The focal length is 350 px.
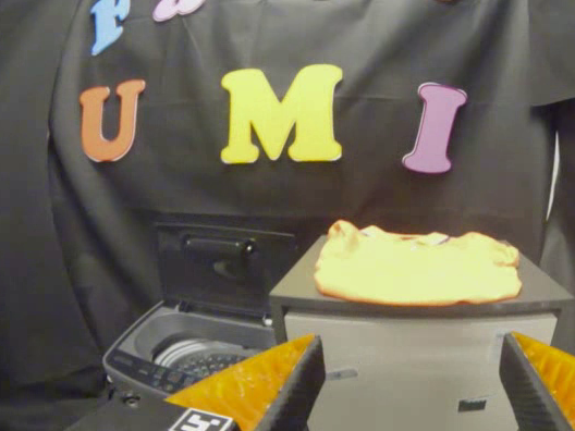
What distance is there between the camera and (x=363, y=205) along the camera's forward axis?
3.268ft

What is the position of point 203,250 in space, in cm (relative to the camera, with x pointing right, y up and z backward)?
(-19.5, -8.9, -77.4)

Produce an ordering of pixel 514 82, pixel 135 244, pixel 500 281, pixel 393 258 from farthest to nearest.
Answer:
1. pixel 135 244
2. pixel 514 82
3. pixel 393 258
4. pixel 500 281

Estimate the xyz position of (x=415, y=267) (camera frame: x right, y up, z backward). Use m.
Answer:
(0.163, -0.079, -0.432)

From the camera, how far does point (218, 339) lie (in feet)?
2.556

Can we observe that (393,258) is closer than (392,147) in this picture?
Yes

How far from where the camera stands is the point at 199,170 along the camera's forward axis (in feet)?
3.577

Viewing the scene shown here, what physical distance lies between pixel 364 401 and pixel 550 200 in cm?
85.0

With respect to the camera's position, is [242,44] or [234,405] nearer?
[234,405]

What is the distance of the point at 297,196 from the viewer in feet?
3.374

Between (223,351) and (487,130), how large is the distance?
964 mm

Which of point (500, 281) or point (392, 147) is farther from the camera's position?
point (392, 147)

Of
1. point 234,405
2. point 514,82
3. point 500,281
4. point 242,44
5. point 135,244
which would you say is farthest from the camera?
point 135,244

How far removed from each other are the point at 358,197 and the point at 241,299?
0.474 meters

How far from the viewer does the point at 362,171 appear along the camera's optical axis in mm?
972

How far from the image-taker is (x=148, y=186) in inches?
45.45

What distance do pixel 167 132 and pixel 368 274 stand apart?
93.1 centimetres

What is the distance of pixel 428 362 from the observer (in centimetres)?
38.6

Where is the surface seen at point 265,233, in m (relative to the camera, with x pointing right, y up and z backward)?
(-0.047, -0.041, -0.712)

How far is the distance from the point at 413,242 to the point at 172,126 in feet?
2.922

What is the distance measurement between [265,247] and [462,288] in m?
0.431

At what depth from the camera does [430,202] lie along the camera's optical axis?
0.944m

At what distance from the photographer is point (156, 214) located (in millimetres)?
1171
